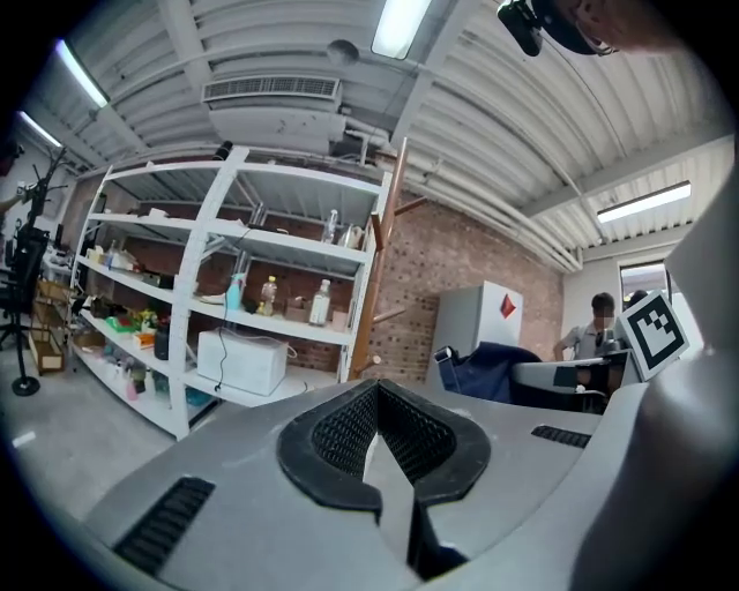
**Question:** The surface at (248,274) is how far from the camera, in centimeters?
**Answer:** 128.0 cm

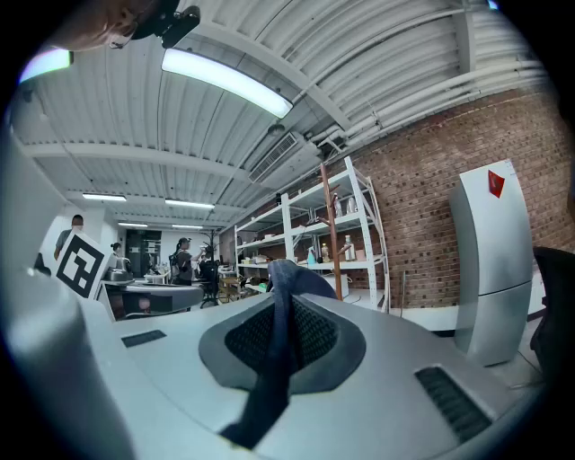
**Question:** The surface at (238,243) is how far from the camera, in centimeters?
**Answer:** 383.1 cm

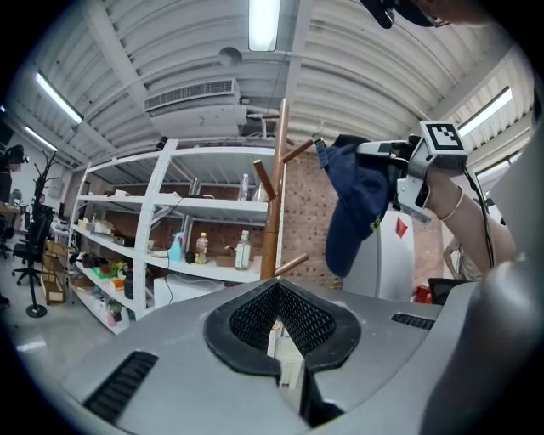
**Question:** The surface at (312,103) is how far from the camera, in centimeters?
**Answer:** 123.4 cm

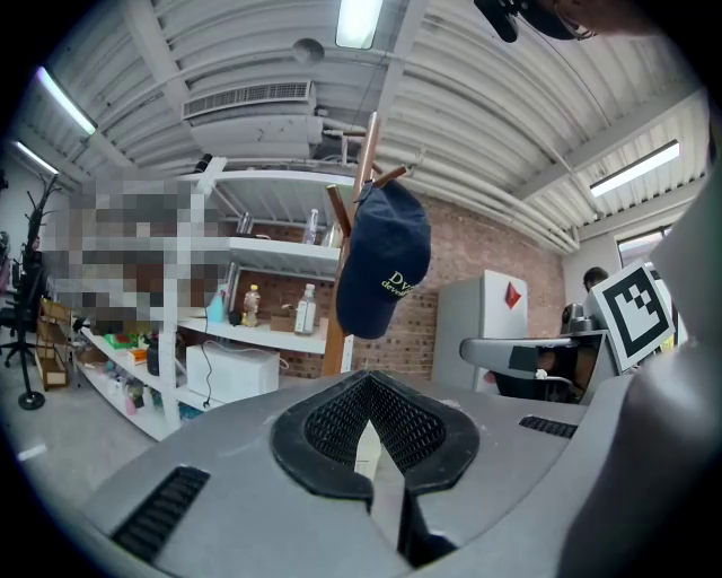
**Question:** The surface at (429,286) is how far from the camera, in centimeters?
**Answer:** 152.1 cm

